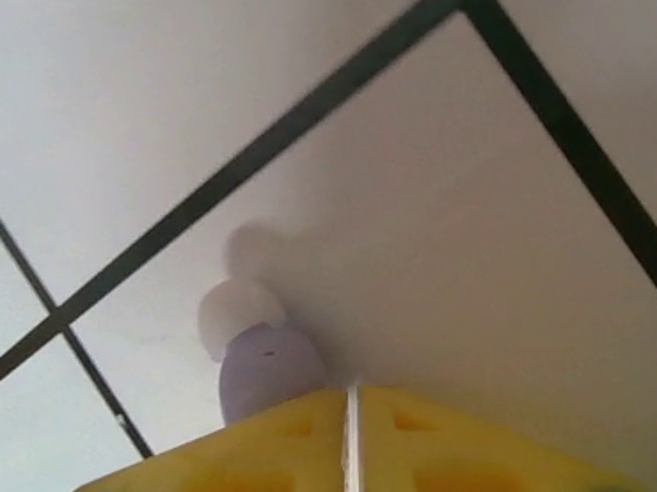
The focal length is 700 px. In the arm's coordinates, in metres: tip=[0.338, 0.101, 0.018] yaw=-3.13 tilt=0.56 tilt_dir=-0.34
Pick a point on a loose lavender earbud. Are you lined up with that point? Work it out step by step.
Loose lavender earbud: at (265, 377)
Where the gripper would land: (377, 398)
Gap right in the picture ≈ -0.011 m
Gap up in the picture ≈ 0.006 m
Picture right, in the arm's axes = (cos(yaw), sin(yaw)) = (cos(-3.13), sin(-3.13)) = (-1.000, -0.012)
Picture up, in the arm's axes = (-sin(yaw), cos(yaw)) = (0.012, -1.000)
Move = gap right * picture right + gap up * picture up = -0.011 * (-1.000, -0.012) + 0.006 * (0.012, -1.000) = (0.011, -0.006) m
Goal = tip + move = (0.338, 0.101) + (0.011, -0.006) = (0.349, 0.095) m
Length of the move = sqrt(0.011^2 + (-0.006)^2) = 0.013 m
Lined up (within 0.02 m)? 0.013 < 0.02, so yes
